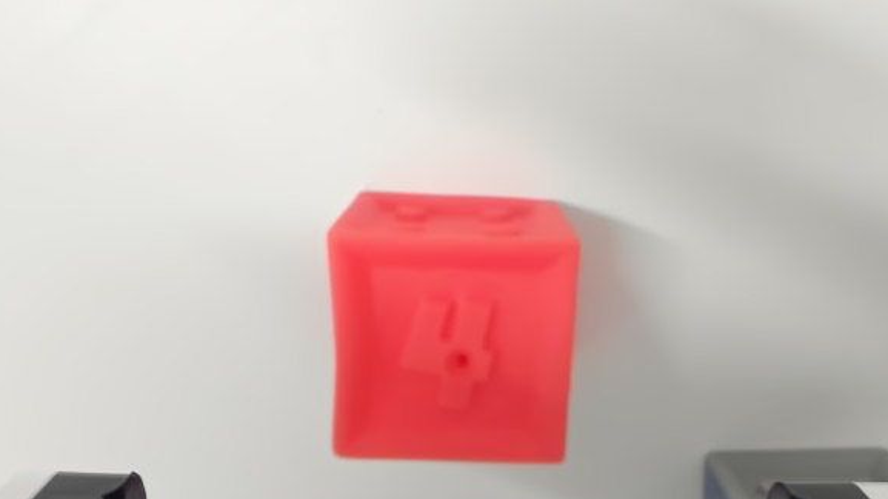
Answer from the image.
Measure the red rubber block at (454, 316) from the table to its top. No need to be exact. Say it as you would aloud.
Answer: two inches
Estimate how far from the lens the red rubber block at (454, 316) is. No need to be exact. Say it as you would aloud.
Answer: seven inches
